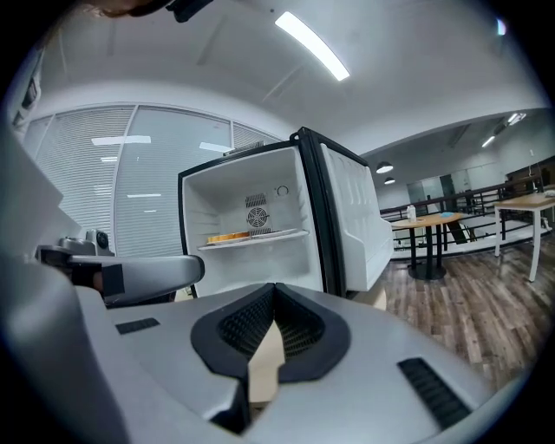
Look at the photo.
Between the spot at pixel (x=375, y=209) and the spot at pixel (x=341, y=133), the one that comes first in depth is the spot at pixel (x=375, y=209).
Seen from the camera, the spot at pixel (x=282, y=293) lies at a depth of 9 cm.
A string stretched from the spot at pixel (x=375, y=209) to the spot at pixel (x=356, y=213) would measure 17 cm.
The spot at pixel (x=341, y=133) and the spot at pixel (x=305, y=133) sit about 307 cm from each other.
The spot at pixel (x=355, y=127) is farther from the camera than the spot at pixel (x=356, y=213) by 178 cm.
From where the picture was taken, the spot at pixel (x=305, y=133) is about 28 cm away.
The distance from the camera to the spot at pixel (x=181, y=122) is 100 cm.
The spot at pixel (x=282, y=293) and the spot at pixel (x=355, y=127) are 332 cm apart.
